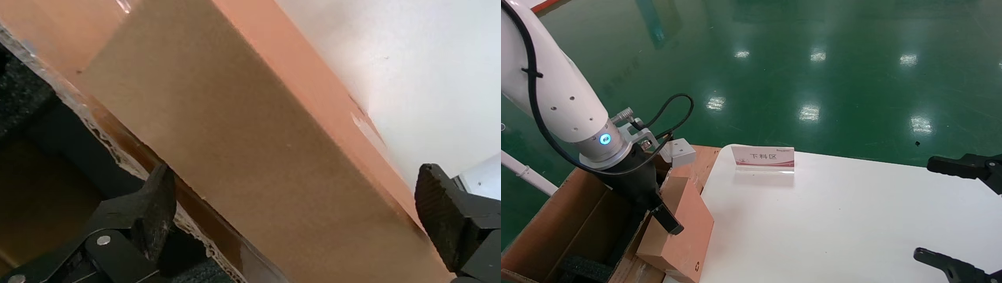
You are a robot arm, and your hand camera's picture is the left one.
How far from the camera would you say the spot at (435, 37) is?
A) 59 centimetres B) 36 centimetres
B)
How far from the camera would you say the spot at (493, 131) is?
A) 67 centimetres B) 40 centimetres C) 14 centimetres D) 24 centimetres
B)
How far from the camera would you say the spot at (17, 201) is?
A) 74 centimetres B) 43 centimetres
B)
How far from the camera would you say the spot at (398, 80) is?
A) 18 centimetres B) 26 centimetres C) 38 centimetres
C)
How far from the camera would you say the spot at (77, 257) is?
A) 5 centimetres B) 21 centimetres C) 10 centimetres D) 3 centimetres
C)
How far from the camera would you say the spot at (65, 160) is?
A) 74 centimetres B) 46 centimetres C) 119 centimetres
B)
